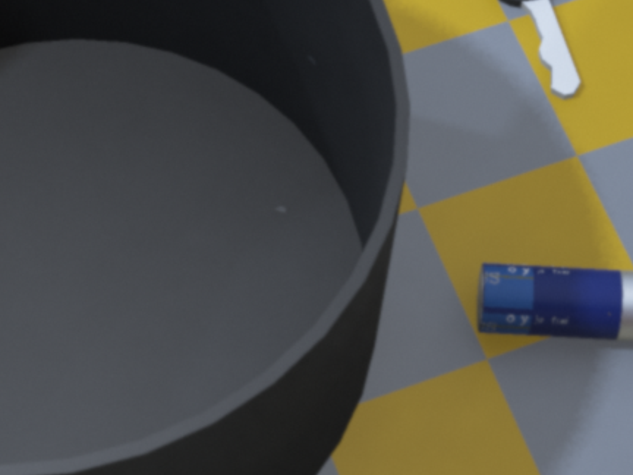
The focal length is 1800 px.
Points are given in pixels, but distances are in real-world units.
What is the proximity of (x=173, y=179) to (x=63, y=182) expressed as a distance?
3.0 cm

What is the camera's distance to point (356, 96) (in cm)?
44.1

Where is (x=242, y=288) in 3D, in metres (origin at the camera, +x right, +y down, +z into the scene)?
(-0.019, 0.013, 0.472)

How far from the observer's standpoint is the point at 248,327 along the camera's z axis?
467 mm

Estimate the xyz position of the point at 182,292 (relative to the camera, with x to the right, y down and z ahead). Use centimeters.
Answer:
(-3.5, 1.4, 47.1)

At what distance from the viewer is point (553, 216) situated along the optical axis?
19.23 inches

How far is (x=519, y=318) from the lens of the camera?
1.504ft

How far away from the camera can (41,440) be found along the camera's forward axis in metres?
0.451

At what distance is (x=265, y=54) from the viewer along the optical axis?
48.0 cm

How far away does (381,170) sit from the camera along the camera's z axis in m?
0.426

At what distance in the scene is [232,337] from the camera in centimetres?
46.5

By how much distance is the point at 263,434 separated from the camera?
0.384m

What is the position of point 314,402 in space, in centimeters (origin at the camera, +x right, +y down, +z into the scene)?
(0.0, 3.7, 39.7)
